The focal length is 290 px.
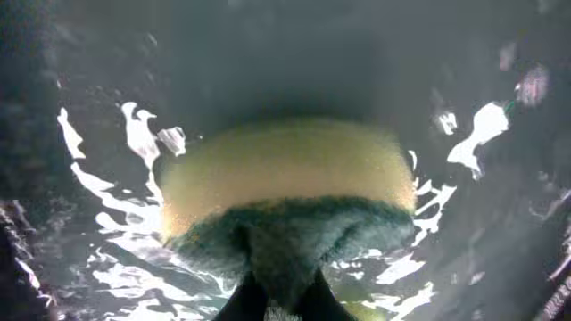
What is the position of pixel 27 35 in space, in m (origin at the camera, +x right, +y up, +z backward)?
(-0.049, 0.024, -0.054)

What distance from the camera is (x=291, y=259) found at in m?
0.073

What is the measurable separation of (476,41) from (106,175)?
0.313 ft

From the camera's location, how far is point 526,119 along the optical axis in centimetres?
7.2

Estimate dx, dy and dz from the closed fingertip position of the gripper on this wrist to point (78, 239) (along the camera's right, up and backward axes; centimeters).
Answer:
(-5.9, 1.1, 1.3)

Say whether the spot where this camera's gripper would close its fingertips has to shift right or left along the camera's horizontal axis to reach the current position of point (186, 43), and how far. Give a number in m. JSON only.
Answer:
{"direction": "left", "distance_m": 0.018}

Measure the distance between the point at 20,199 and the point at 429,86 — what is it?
0.108 meters

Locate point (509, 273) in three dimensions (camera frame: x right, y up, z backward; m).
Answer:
(0.081, -0.040, -0.103)

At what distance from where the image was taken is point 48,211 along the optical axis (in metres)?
0.079

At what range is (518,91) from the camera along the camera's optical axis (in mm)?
68

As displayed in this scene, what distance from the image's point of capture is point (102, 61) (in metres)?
0.060

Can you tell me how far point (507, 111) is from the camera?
71 millimetres

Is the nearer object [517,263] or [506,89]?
[506,89]

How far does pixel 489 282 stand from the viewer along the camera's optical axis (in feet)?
0.346

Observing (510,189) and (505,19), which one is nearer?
(505,19)

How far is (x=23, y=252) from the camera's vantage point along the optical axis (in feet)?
0.285

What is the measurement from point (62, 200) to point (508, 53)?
4.68 inches

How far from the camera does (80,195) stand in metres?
0.081

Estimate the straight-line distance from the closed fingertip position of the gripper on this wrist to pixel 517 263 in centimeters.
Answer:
8.2

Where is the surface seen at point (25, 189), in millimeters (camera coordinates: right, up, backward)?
(-71, -8, -78)

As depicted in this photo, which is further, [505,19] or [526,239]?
[526,239]

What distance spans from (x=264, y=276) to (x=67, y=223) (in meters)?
0.057

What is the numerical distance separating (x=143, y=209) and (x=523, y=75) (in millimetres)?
102

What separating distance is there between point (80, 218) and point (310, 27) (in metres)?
0.078
